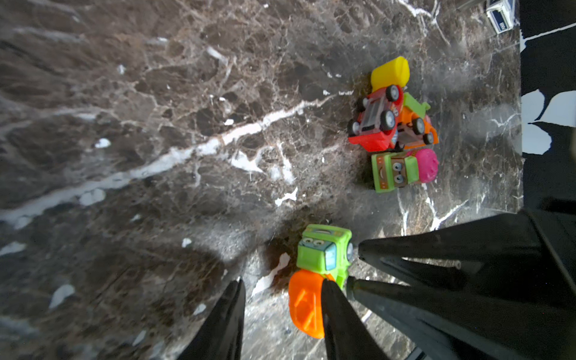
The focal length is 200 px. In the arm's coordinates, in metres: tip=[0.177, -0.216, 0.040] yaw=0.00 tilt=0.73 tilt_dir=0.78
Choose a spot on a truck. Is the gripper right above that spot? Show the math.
Truck: at (324, 253)
Where the gripper would land: (256, 266)
Gap right in the image ≈ 0.024 m
Gap up in the image ≈ 0.012 m
Image right, in the arm's axes = (cos(yaw), sin(yaw)) = (cos(0.00), sin(0.00)) = (1.000, 0.000)
Image up, in the arm's axes = (-sin(yaw), cos(yaw)) = (0.000, 1.000)
Move = gap right × image right + gap up × image up = 0.024 × (1.000, 0.000) + 0.012 × (0.000, 1.000) = (0.024, 0.012) m
Target = tip + move = (0.177, -0.216) + (0.024, 0.012) = (0.201, -0.204) m
Length of the move = √(0.024² + 0.012²) = 0.027 m
Lined up (within 0.02 m)? 0.027 ≥ 0.02, so no
